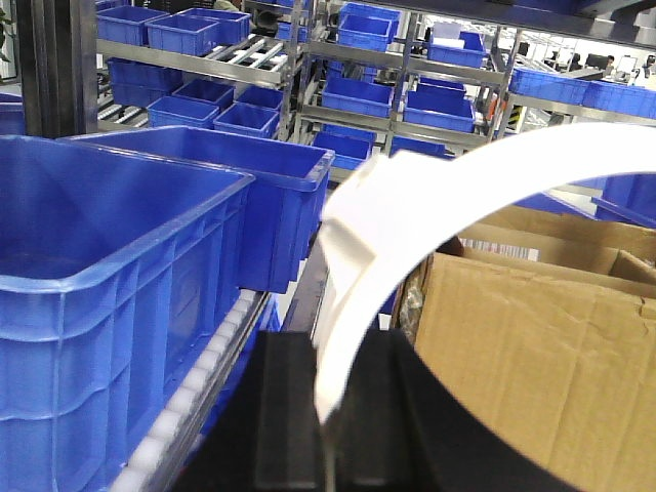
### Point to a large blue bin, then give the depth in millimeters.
x=122, y=265, 305 millimetres

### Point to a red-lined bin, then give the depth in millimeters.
No red-lined bin in view, so I can't say.

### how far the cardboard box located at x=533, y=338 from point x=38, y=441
320 millimetres.

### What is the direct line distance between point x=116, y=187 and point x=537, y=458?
559 millimetres.

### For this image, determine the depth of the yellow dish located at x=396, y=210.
This image doesn't seem to have a yellow dish in it.

